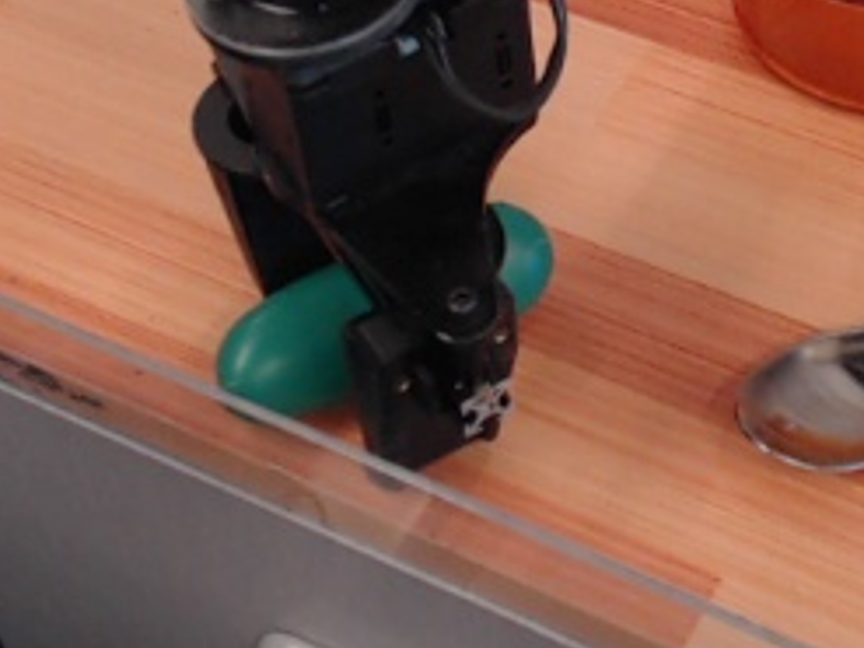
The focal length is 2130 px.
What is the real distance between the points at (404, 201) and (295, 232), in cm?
6.7
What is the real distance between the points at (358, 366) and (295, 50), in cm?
6.7
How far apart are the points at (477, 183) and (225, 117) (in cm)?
6.2
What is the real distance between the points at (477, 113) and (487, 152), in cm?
0.7
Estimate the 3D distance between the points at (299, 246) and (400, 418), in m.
0.07
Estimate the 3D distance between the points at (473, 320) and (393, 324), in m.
0.02
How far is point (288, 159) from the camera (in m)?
0.37
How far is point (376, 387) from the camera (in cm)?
37.4
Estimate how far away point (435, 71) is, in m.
0.37
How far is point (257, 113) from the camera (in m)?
0.38
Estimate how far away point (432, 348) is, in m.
0.37
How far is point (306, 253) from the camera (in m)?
0.44
